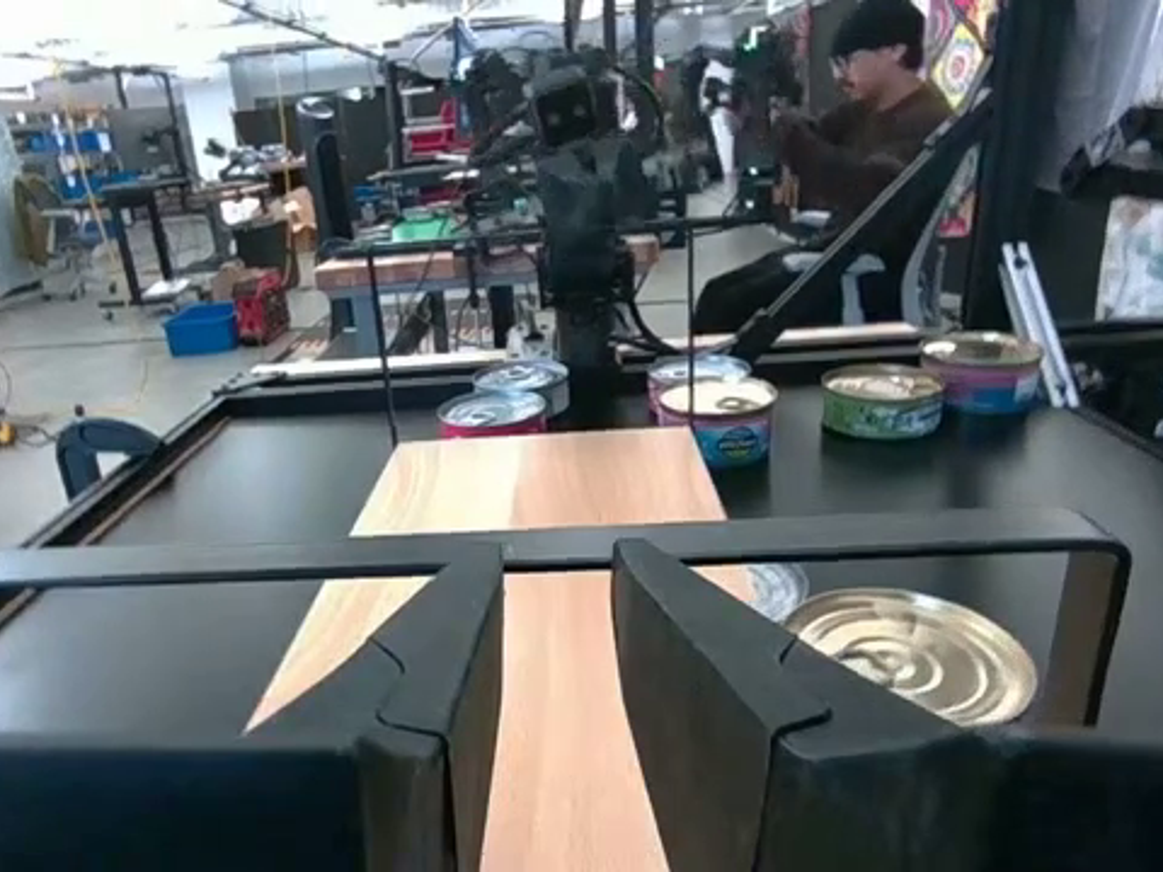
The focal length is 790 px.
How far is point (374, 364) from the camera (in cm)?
86.8
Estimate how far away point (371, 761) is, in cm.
3.5
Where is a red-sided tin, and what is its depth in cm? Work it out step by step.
Location: (497, 412)
Opposite edges: (438, 417), (547, 410)
Size in the image = √((547 − 438)² + (417 − 410)²) = 109 px
Real size ≈ 8.8 cm
Depth = focal length × real size / size in the image = 790 × 8.8 / 109 = 63.8 cm
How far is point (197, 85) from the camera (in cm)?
379.2
